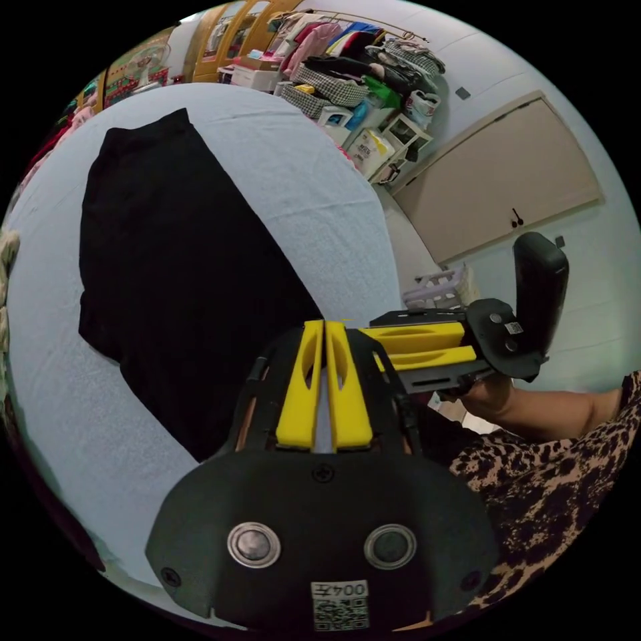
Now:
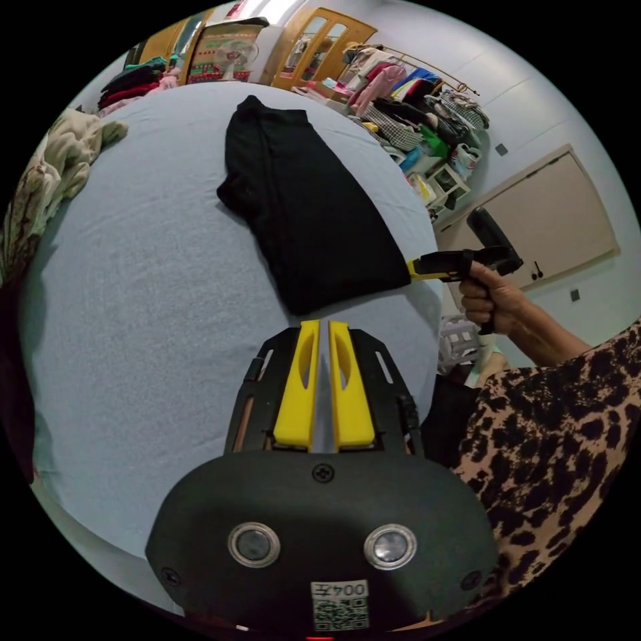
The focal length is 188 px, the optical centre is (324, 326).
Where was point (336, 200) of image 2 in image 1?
[204, 265]
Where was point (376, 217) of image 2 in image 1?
[274, 260]
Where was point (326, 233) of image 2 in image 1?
[195, 343]
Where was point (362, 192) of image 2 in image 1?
[252, 219]
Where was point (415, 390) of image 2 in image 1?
hidden
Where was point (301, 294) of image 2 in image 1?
[193, 442]
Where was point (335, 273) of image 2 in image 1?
[221, 401]
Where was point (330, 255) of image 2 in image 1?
[208, 378]
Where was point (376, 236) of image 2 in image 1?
[276, 300]
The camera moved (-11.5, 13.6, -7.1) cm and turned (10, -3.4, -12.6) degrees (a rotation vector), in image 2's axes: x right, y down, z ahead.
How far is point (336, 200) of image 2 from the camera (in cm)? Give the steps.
Match in image 1: (204, 265)
Lens distortion: too large to triangulate
Depth by eye ≈ 25.0 cm
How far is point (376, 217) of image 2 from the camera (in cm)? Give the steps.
Match in image 1: (274, 260)
Lens distortion: too large to triangulate
Depth by eye ≈ 27.7 cm
